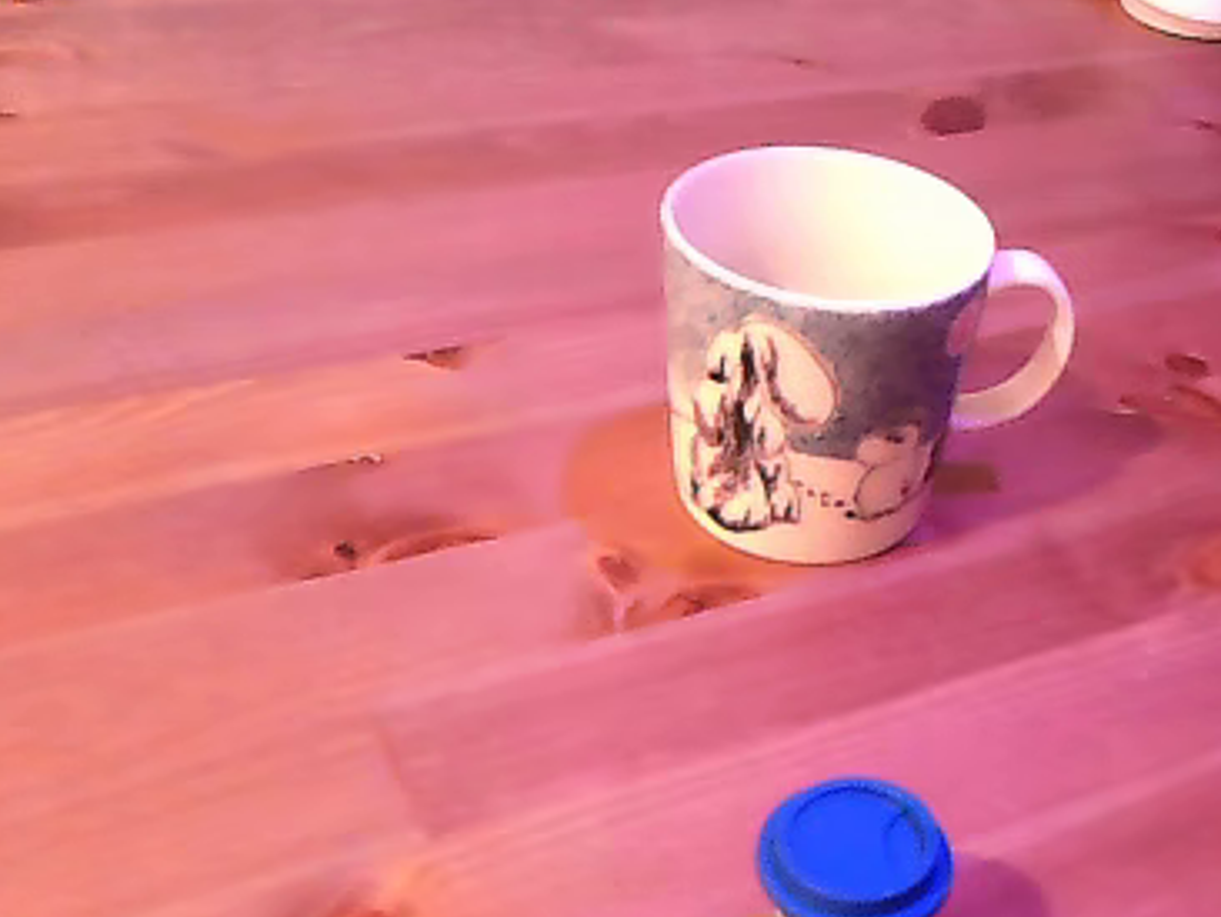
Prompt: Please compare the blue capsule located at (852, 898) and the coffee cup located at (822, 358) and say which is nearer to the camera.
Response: The blue capsule is closer to the camera.

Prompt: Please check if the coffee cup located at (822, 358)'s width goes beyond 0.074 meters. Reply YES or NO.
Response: YES

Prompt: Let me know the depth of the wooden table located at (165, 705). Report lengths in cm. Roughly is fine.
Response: About 34 centimeters from the camera.

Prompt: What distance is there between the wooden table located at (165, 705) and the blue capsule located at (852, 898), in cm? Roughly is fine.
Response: 17 centimeters or so.

